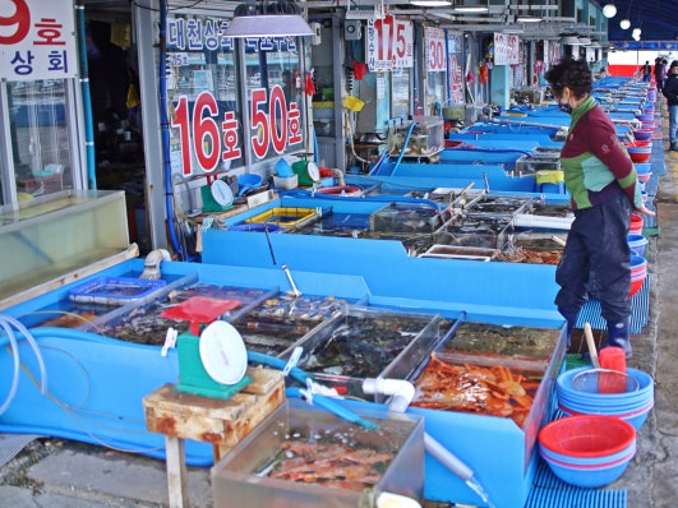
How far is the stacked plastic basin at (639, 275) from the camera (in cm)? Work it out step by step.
Opposite edges: (632, 252), (631, 297)
Real size ≈ 35.6 cm
Size in the image = √((632 − 631)² + (297 − 252)²) = 45 px
Focal length ≈ 770 px
Distance from the camera = focal length × real size ÷ size in the image = 770 × 35.6 ÷ 45 = 609.2 cm
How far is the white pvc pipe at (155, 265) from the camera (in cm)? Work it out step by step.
Opposite edges: (164, 249), (146, 279)
Real size ≈ 25.8 cm
Size in the image = √((164 − 146)² + (279 − 249)²) = 35 px
Distance from the camera = focal length × real size ÷ size in the image = 770 × 25.8 ÷ 35 = 567.6 cm
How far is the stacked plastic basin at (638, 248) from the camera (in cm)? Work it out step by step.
Opposite edges: (635, 233), (635, 260)
Real size ≈ 22.3 cm
Size in the image = 260 − 233 = 27 px
Distance from the camera = focal length × real size ÷ size in the image = 770 × 22.3 ÷ 27 = 636.0 cm
